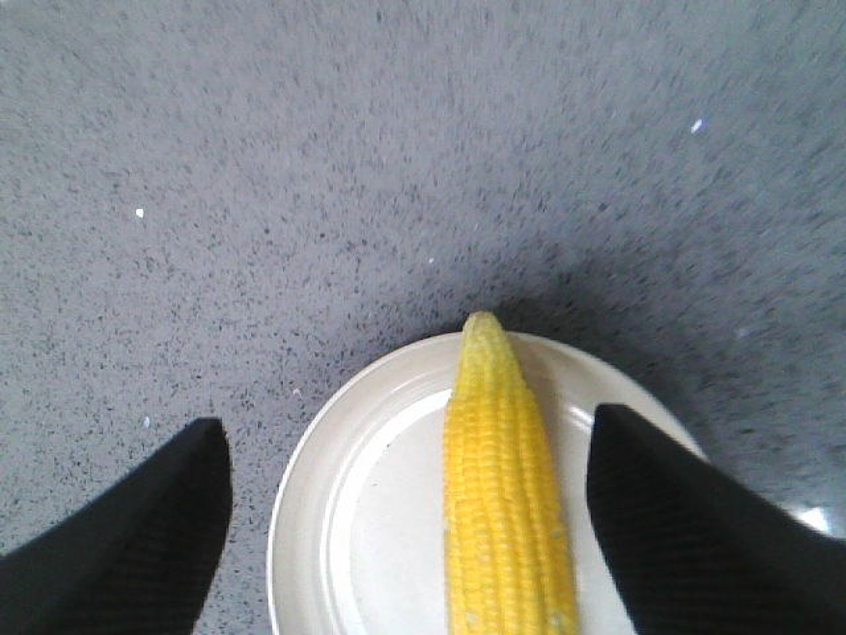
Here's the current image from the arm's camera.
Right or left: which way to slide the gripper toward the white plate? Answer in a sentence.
The white plate is positioned to the gripper's left.

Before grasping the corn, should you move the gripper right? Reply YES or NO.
YES.

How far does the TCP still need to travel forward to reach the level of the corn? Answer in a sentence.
The approach depth from the fingertips to the corn is about 3.4 inches.

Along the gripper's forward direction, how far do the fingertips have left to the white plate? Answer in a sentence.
Measured along the approach axis, the fingertips are short of the white plate by 5.7 inches.

